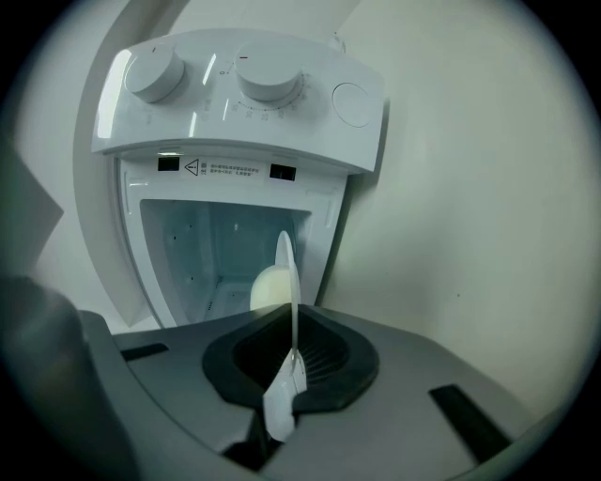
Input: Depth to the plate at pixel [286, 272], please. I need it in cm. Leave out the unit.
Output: 12
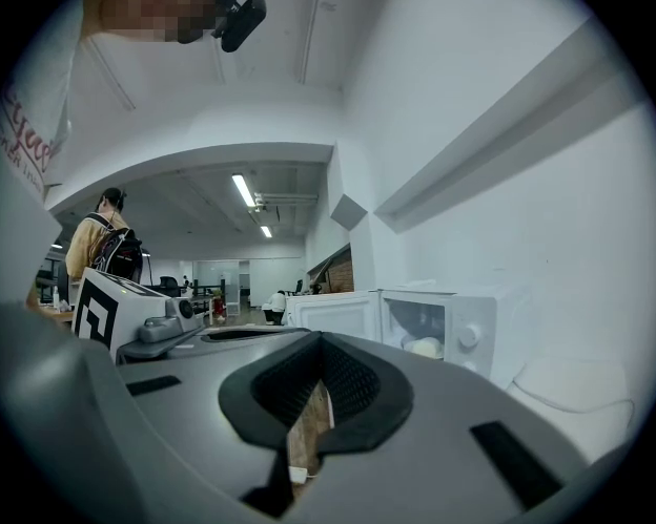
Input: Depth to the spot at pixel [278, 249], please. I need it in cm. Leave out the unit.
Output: 509
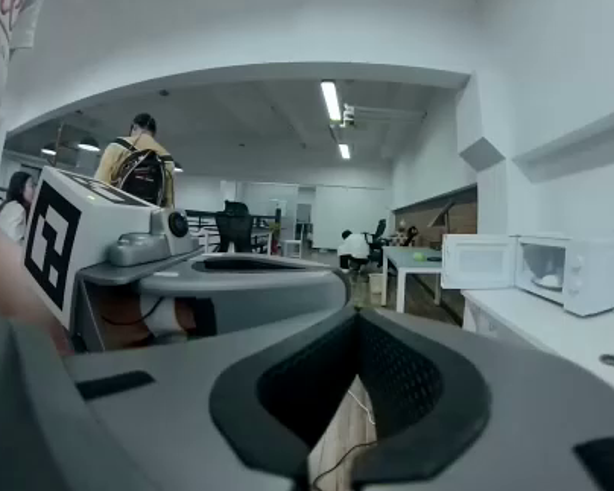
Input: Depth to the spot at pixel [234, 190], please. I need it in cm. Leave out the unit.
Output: 551
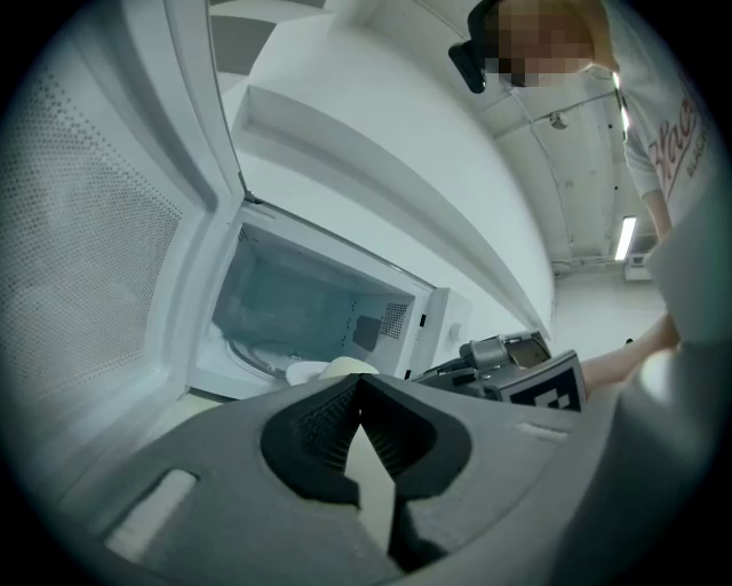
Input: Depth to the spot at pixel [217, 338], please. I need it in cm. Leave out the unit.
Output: 22
